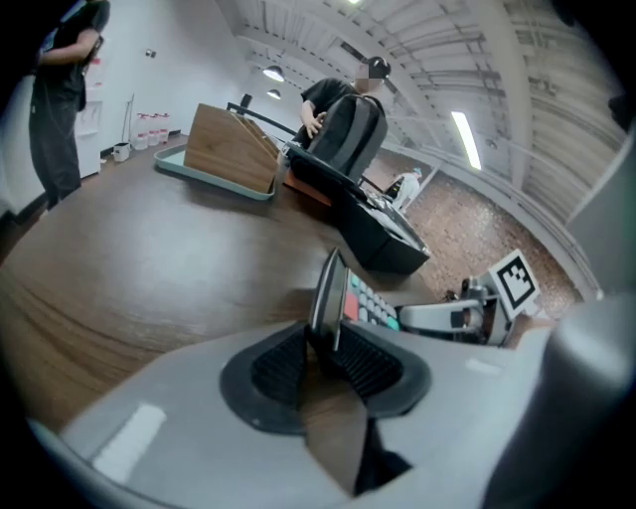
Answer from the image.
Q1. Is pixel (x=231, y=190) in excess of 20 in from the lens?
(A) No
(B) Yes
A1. (A)

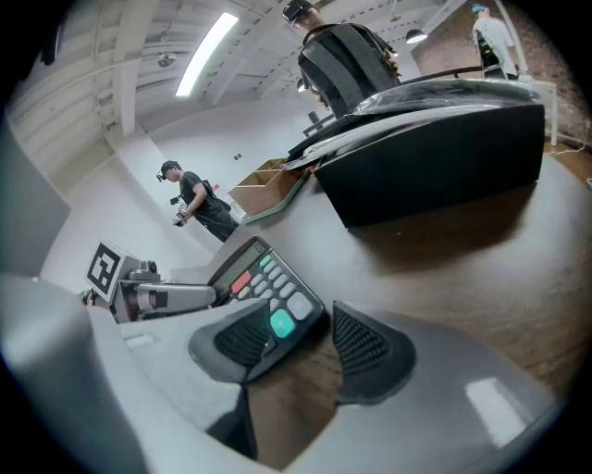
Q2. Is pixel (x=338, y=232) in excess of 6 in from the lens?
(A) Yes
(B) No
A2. (A)

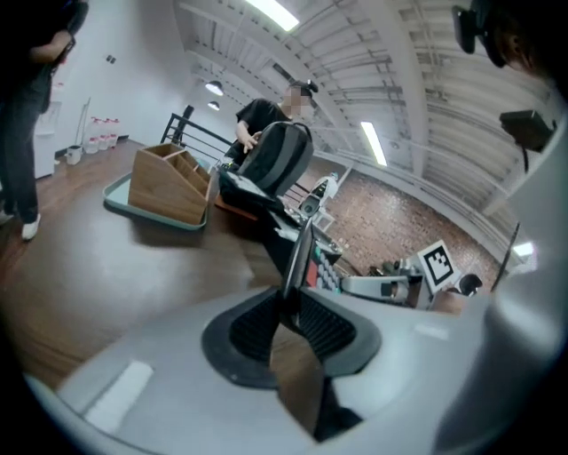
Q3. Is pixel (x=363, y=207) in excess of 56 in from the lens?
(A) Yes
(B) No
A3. (A)

